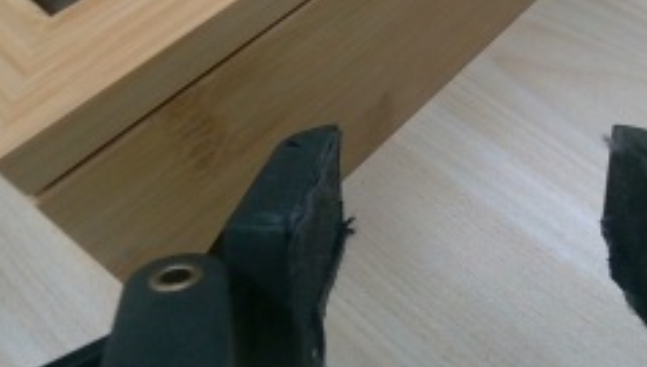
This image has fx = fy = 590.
Estimate how far from the lens the surface at (4,308) is. Give it in m.
=> 0.188
Check: the surface at (281,341) nearer than 0.04 metres to camera? (yes/no)
=> no
camera to the surface at (25,362) distance pls
Give it in m.
=> 0.179
Find which of the surface at (458,292) and the surface at (169,164) lies farther from the camera.
=> surface at (458,292)
What distance is the surface at (91,36) from the camera at, in m?
=> 0.115
